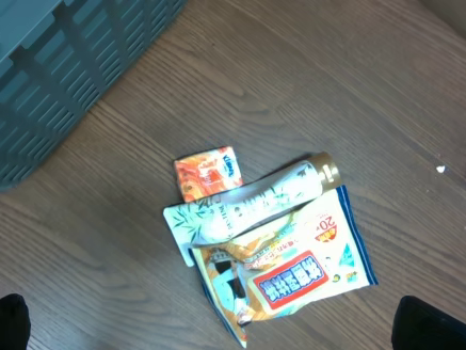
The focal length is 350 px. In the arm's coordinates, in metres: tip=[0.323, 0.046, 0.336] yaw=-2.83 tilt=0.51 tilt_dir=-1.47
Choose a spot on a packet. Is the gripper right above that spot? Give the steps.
Packet: at (295, 261)
Spot straight below the gripper: (174, 230)
Offset right in the picture ≈ 0.147 m
Offset up in the picture ≈ -0.036 m
Picture right, in the arm's axes = (cos(yaw), sin(yaw)) = (cos(-2.83), sin(-2.83)) = (-0.952, -0.307)
Picture up, in the arm's axes = (-sin(yaw), cos(yaw)) = (0.307, -0.952)
Move = offset right × picture right + offset up × picture up = 0.147 × (-0.952, -0.307) + (-0.036) × (0.307, -0.952) = (-0.151, -0.011) m
Target = tip + move = (0.323, 0.046) + (-0.151, -0.011) = (0.172, 0.035) m
Distance to move = √((-0.151)² + (-0.011)²) = 0.151 m
Lined up (within 0.02 m)? 0.151 ≥ 0.02, so no
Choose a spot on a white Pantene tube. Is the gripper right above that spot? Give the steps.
White Pantene tube: at (206, 220)
Spot straight below the gripper: (174, 230)
Offset right in the picture ≈ 0.037 m
Offset up in the picture ≈ 0.014 m
Picture right, in the arm's axes = (cos(yaw), sin(yaw)) = (cos(-2.83), sin(-2.83)) = (-0.952, -0.307)
Picture up, in the arm's axes = (-sin(yaw), cos(yaw)) = (0.307, -0.952)
Move = offset right × picture right + offset up × picture up = 0.037 × (-0.952, -0.307) + 0.014 × (0.307, -0.952) = (-0.031, -0.025) m
Target = tip + move = (0.323, 0.046) + (-0.031, -0.025) = (0.292, 0.021) m
Distance to move = √((-0.031)² + (-0.025)²) = 0.040 m
Lined up (within 0.02 m)? 0.040 ≥ 0.02, so no
